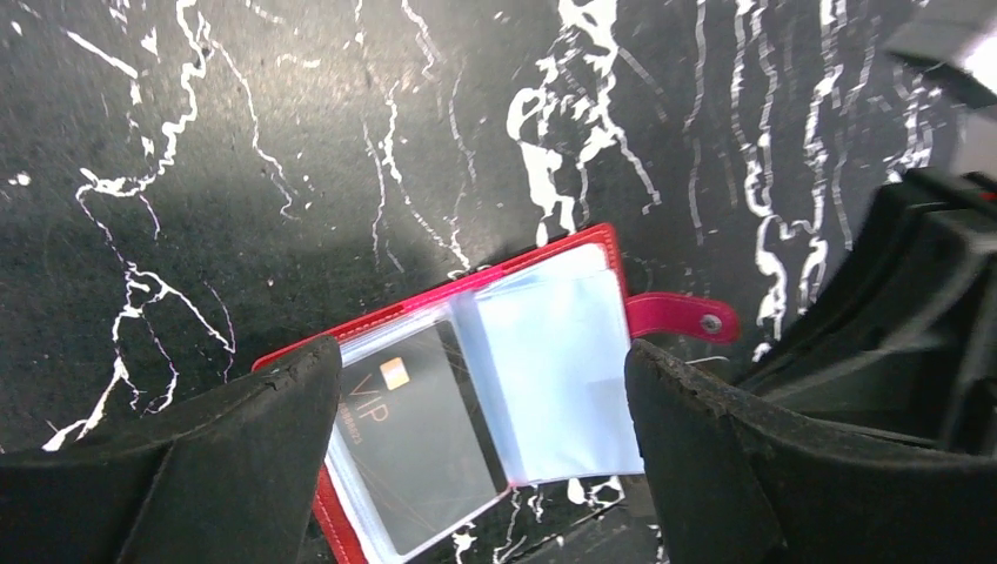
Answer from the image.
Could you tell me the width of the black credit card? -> Roughly 52 mm.
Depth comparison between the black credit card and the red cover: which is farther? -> The red cover is farther.
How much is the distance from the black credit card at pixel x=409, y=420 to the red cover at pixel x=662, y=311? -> About 128 mm.
